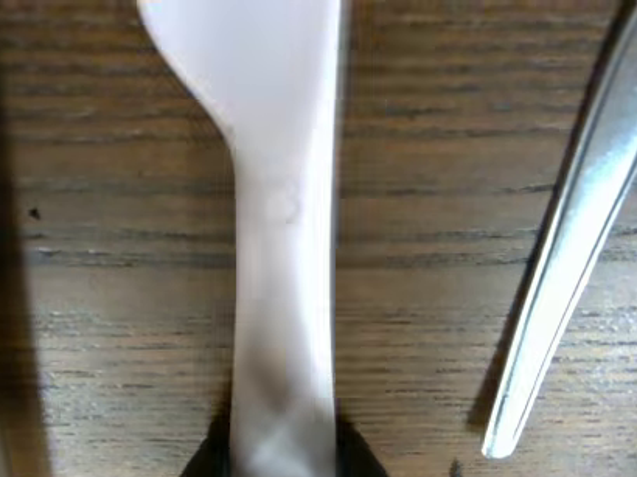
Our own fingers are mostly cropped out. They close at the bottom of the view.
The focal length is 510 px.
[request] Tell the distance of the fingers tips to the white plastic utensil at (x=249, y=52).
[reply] 2.8in
